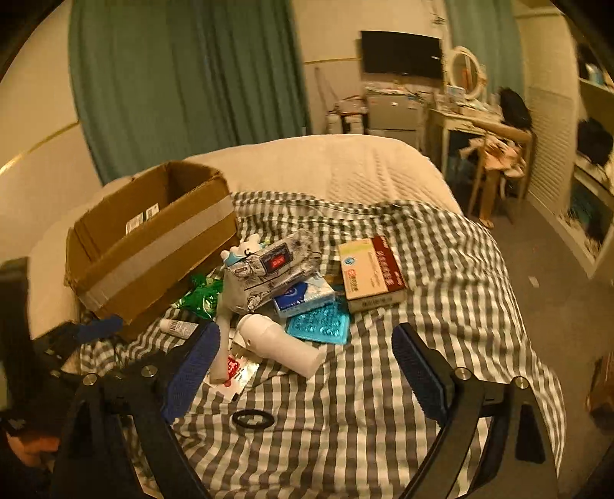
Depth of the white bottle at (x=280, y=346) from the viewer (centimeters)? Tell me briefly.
Somewhere near 23.0 centimetres.
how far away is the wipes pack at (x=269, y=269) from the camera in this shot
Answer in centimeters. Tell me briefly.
27.0 centimetres or so.
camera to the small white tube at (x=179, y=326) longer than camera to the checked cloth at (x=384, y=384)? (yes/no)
Yes
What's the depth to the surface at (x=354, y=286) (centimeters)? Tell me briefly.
28.0 centimetres from the camera.
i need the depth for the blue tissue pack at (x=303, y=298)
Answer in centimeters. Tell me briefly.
That's 28.1 centimetres.
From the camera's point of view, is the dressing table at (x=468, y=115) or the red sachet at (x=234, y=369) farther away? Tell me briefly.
That would be the dressing table.
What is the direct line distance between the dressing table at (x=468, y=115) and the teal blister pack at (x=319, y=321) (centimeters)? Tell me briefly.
They're about 212.3 centimetres apart.
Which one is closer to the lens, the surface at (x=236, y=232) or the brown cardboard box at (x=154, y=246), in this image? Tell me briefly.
Going with the brown cardboard box at (x=154, y=246).
